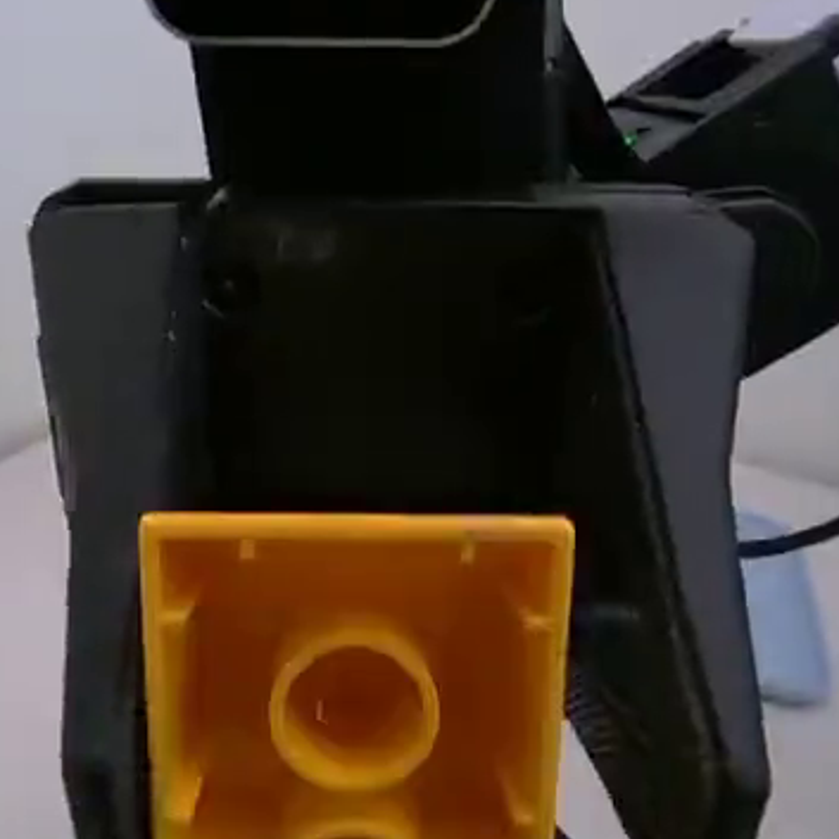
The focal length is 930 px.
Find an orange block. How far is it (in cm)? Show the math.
Pixel: (357, 818)
Edges: (153, 806), (554, 806)
Apparent span = 554 − 153 = 401 px
Real span ≈ 3.1 cm
Depth = focal length × real span / apparent span = 930 × 3.1 / 401 = 7.2 cm
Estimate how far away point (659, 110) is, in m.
0.212
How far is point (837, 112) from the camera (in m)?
0.192
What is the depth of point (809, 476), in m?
0.927
